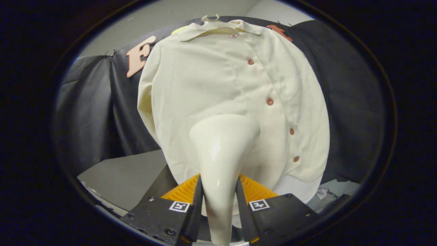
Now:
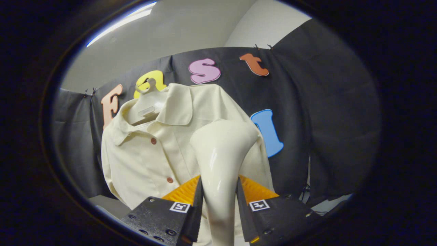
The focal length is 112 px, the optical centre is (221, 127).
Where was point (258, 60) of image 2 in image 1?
[282, 31]
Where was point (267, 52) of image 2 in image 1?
[288, 28]
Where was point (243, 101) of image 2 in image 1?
hidden
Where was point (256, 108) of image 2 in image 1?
hidden
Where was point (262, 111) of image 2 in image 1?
hidden
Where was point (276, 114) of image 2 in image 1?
hidden
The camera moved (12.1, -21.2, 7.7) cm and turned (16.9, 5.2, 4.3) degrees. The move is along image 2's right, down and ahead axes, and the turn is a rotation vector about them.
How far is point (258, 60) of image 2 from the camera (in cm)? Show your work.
In image 1: (282, 31)
Lens distortion: too large to triangulate
Depth by eye ≈ 66.1 cm
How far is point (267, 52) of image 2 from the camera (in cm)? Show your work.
In image 1: (288, 28)
Lens distortion: too large to triangulate
Depth by eye ≈ 70.9 cm
